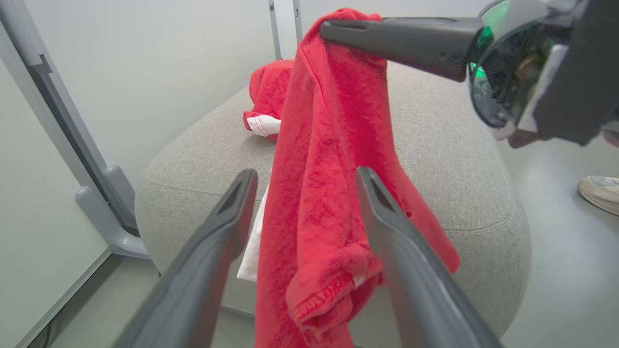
| distance from camera to the garment seen at (323, 186) | 5.5 inches |
| distance the spot at (246, 325) to the garment seen at (323, 186) | 20.4 inches |
| farther from lens, the spot at (257, 145) or the spot at (357, 97) | The spot at (257, 145) |
| depth to the spot at (239, 209) | 3.4 inches |
